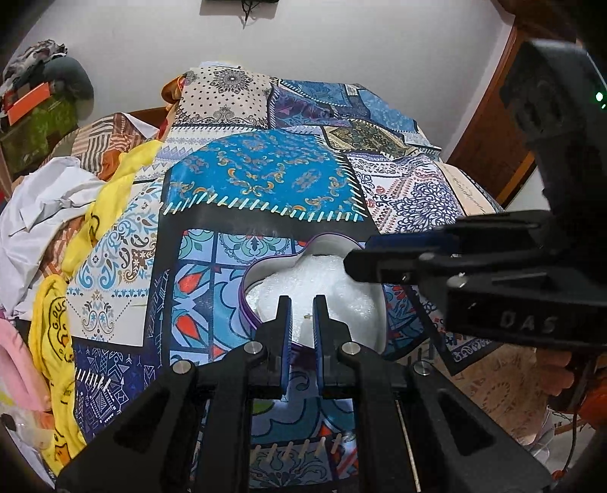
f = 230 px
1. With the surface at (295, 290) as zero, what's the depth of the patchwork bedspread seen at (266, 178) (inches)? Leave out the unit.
3.9
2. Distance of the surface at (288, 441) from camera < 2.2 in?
No
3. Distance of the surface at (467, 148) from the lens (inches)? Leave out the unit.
64.6
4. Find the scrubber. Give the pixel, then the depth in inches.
Not in this picture
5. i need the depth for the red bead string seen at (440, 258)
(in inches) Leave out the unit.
Not in frame
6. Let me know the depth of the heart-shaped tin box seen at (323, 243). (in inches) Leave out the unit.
7.0
